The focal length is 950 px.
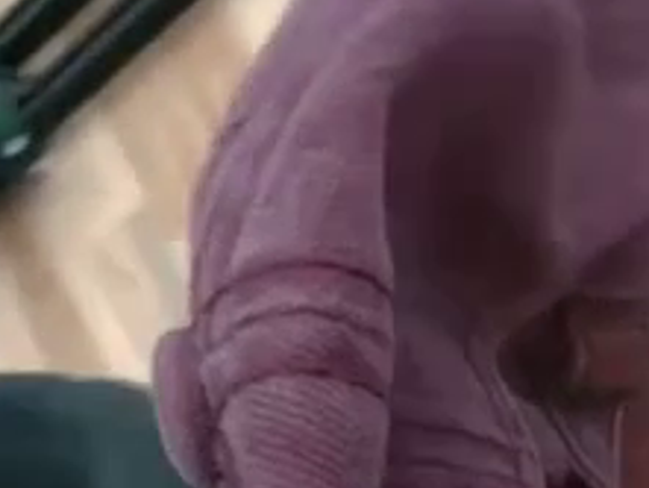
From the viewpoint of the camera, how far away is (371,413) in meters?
0.086

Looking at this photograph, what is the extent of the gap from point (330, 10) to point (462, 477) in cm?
5.4

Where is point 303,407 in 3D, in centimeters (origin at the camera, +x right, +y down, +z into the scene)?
(-0.2, 1.5, 8.5)

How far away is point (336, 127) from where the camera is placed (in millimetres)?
100

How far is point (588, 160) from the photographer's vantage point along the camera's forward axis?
0.122m

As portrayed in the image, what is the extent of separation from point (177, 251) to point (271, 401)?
358 mm

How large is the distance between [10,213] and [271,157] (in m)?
0.421

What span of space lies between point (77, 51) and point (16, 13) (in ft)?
0.182

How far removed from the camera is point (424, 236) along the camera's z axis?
0.376ft

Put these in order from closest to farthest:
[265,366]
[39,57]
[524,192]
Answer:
[265,366] < [524,192] < [39,57]

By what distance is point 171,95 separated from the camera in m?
0.470

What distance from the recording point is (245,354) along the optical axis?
0.089 metres

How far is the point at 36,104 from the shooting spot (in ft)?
1.598

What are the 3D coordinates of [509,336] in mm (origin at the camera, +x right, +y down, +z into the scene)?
(23, 12, 125)

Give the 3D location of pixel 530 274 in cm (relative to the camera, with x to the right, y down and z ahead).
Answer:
(2.5, 0.4, 12.3)

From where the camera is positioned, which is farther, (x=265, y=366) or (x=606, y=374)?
(x=606, y=374)

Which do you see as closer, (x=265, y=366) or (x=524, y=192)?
(x=265, y=366)

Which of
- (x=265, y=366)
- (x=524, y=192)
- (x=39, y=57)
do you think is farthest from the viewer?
(x=39, y=57)

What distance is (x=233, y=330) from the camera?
92 millimetres

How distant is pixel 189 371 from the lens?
9.3cm

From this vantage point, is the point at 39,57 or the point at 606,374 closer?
the point at 606,374

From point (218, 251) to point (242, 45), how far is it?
0.377 metres

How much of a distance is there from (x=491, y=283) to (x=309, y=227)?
3.5 centimetres
